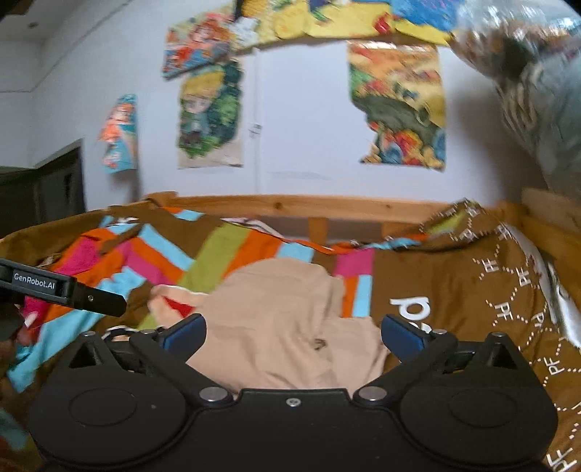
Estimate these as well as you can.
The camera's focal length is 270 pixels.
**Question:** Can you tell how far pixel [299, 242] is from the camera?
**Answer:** 69.9 centimeters

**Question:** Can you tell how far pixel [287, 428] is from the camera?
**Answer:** 4.5 centimeters

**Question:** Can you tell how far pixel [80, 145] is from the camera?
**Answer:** 103.2 centimeters

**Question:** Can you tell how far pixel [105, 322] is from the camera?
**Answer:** 39.7 centimeters

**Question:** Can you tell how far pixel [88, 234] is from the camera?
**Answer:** 54.3 centimeters

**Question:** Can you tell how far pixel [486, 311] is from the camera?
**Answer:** 34.9 centimeters

